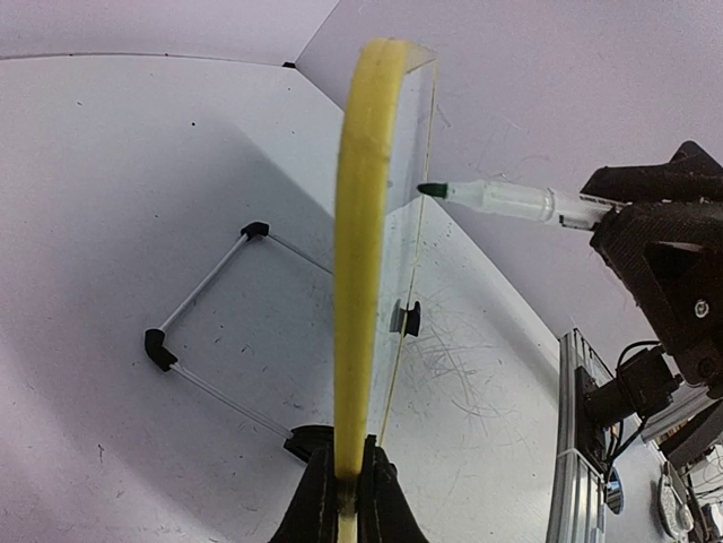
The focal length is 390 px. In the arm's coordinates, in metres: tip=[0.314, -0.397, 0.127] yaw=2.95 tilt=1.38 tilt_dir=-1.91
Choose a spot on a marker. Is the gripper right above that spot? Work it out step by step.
Marker: pixel (548, 206)
Going straight down, the gripper lands at: (212, 520)
Gap right in the picture ≈ 0.012 m
Gap up in the picture ≈ 0.042 m
Picture right, in the arm's axes = (cos(yaw), sin(yaw)) = (cos(2.95), sin(2.95)) = (-0.982, 0.190)
Picture up, in the arm's axes = (-sin(yaw), cos(yaw)) = (-0.190, -0.982)
Move = gap right × picture right + gap up × picture up = 0.012 × (-0.982, 0.190) + 0.042 × (-0.190, -0.982) = (-0.020, -0.039) m
Goal = tip + move = (0.314, -0.397) + (-0.020, -0.039) = (0.294, -0.436) m
Length of the move = √((-0.020)² + (-0.039)²) = 0.044 m
Lined up (within 0.02 m)? 0.044 ≥ 0.02, so no
